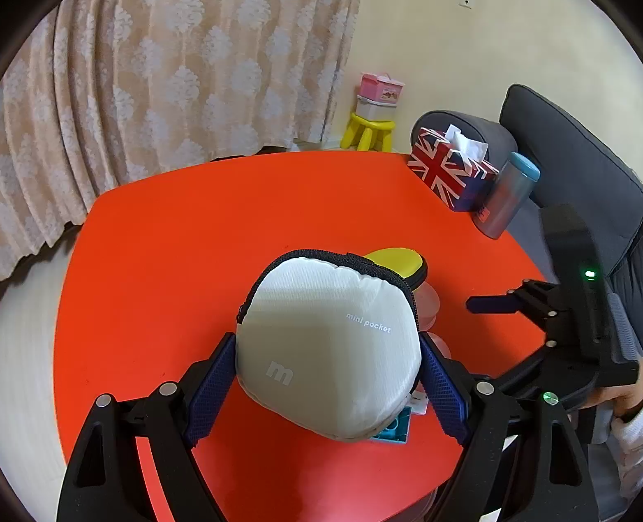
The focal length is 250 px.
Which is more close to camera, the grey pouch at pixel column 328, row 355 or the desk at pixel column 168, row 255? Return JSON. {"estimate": "grey pouch"}
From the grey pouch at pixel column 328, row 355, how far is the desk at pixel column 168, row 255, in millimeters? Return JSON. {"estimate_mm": 243}
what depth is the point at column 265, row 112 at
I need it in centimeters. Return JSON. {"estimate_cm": 104}
